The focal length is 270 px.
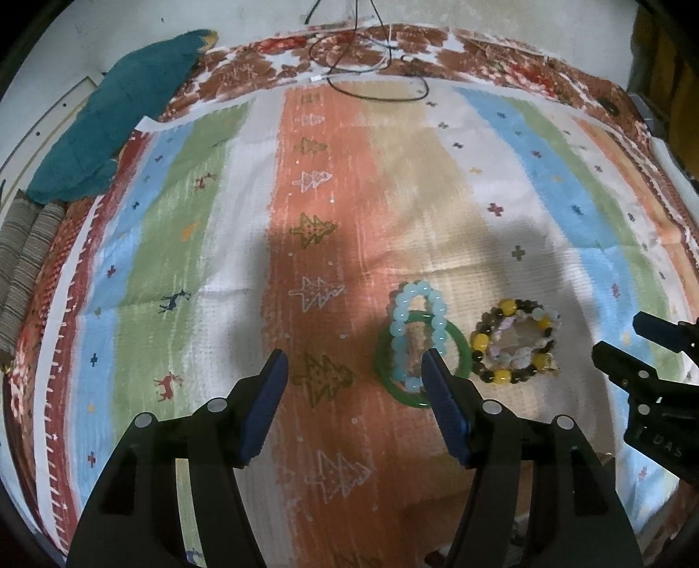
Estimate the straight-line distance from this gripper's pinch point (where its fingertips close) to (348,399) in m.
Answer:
0.059

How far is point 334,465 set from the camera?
149 mm

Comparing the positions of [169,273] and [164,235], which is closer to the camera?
[169,273]

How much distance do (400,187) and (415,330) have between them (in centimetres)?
15.2

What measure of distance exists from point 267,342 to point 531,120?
0.567m

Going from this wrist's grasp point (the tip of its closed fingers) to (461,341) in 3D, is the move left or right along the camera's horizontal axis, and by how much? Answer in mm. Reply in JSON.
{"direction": "right", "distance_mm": 83}

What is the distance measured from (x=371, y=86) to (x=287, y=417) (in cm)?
49.5

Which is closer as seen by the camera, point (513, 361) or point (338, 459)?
point (338, 459)

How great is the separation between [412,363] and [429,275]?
0.077 m

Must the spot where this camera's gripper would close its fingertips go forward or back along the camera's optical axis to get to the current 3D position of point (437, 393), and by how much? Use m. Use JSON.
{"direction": "back", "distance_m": 0.036}

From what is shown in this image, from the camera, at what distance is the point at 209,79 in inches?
17.27

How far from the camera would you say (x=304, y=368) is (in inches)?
7.15

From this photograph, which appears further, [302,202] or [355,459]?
[302,202]

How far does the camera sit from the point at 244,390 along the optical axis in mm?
85

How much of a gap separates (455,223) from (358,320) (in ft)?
0.440

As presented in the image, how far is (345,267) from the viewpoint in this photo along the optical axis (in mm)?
222

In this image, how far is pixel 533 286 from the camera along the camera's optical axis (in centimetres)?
20.9

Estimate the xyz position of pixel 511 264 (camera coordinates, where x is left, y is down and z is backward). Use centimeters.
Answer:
(-14.7, -2.2, -21.9)

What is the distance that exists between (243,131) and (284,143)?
0.088 m

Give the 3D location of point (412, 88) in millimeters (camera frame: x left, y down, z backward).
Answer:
(-105, -360, -377)

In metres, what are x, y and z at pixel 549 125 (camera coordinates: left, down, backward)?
(-0.392, -0.328, -0.356)

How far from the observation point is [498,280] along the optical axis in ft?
0.700

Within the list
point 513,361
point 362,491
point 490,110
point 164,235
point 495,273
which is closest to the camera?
point 362,491

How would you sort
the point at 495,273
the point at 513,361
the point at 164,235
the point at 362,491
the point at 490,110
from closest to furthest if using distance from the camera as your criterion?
1. the point at 362,491
2. the point at 513,361
3. the point at 495,273
4. the point at 164,235
5. the point at 490,110

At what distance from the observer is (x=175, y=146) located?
33.7cm

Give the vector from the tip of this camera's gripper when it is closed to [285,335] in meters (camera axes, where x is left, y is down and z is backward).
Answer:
(0.051, 0.000, -0.062)

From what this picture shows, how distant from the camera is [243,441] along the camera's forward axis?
65 millimetres
